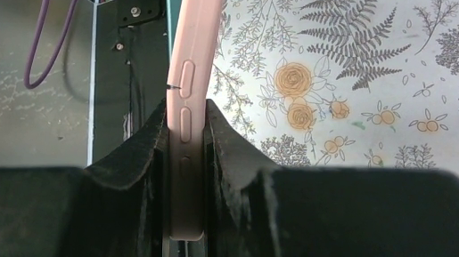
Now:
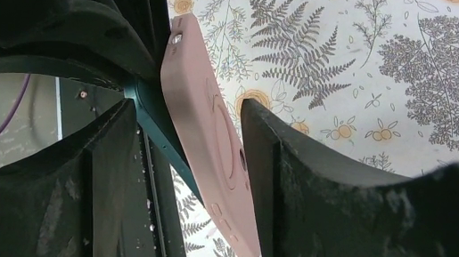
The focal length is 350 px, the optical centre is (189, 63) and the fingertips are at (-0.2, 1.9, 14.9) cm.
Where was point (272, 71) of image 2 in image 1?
[318, 46]
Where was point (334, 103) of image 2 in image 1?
[380, 87]
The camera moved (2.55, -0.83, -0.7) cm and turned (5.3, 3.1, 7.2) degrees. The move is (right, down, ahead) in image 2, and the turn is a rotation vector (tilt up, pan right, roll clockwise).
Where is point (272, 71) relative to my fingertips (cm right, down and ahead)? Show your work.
Same point in image 1: (318, 46)
Lens distortion: small
With the camera's turn undone = (318, 46) rotated by (-5.3, -3.1, -7.2) degrees = (296, 64)
Disparity in x = 296 - 272 = 24 px
Pixels from centre = 296 - 189 = 107 px
Depth = (focal length · move right - pixels from centre · move ahead) / disparity = (350 · 2.55 - 107 · (-0.7)) / 24 = (892.5 - (-74.9)) / 24 = 967.4 / 24 = 40.3 cm
Right of the camera = (x - centre x) · depth / focal length = (272 - 189) · 40.3 / 350 = 9.6 cm
Down from the camera = (y - centre y) · depth / focal length = (71 - 63) · 40.3 / 350 = 0.9 cm
From the fingertips = (right, down, depth) - fingertips = (9.6, 0.9, 40.3) - (-0.2, 1.9, 14.9) = (9.8, -1.0, 25.4) cm
Between the fingers? no
